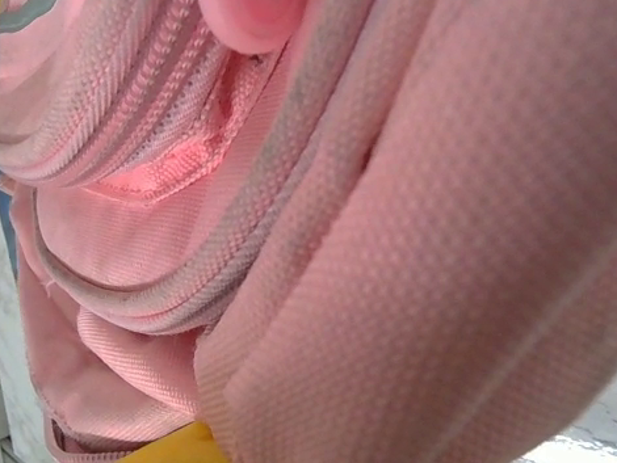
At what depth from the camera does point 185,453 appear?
0.07m

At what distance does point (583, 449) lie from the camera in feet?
0.59

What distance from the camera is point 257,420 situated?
2.29 inches

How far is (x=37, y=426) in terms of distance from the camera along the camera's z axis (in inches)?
24.67

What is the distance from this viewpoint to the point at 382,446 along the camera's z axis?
0.05 m
